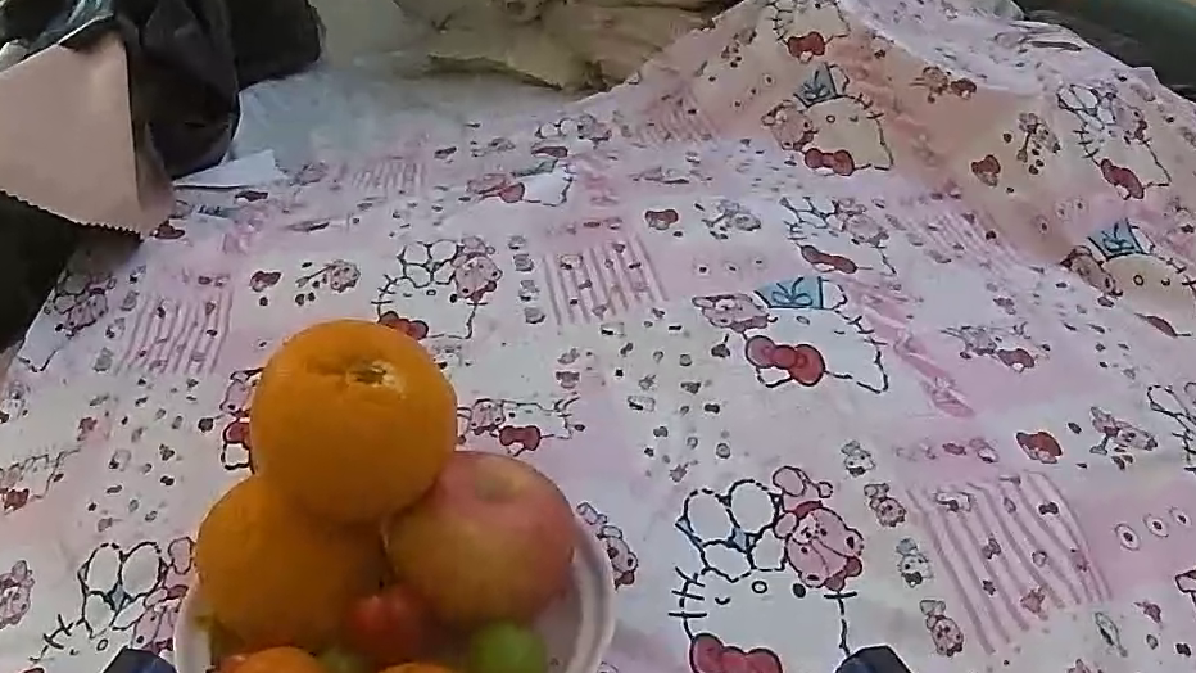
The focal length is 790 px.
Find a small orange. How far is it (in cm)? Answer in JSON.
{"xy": [354, 414], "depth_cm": 28.1}
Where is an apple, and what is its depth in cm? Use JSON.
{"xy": [489, 536], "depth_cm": 31.2}
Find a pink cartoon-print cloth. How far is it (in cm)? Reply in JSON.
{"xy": [889, 321], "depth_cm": 48.7}
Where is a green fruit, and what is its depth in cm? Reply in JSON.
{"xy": [504, 656], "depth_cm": 30.8}
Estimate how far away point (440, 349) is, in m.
0.537
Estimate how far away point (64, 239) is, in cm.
60.8
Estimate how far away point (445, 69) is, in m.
1.237
